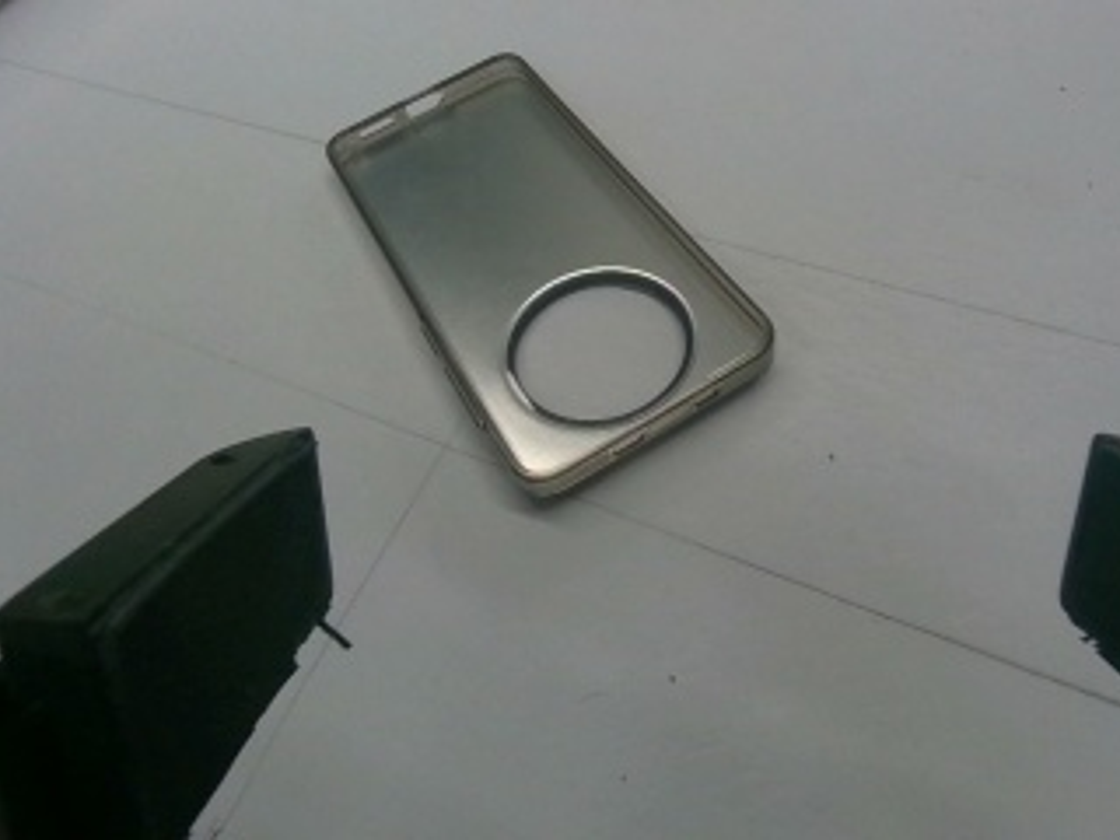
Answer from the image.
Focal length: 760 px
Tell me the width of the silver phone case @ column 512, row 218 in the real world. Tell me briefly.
The silver phone case @ column 512, row 218: about 8.4 cm.
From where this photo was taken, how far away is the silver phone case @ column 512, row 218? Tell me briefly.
25.4 cm.
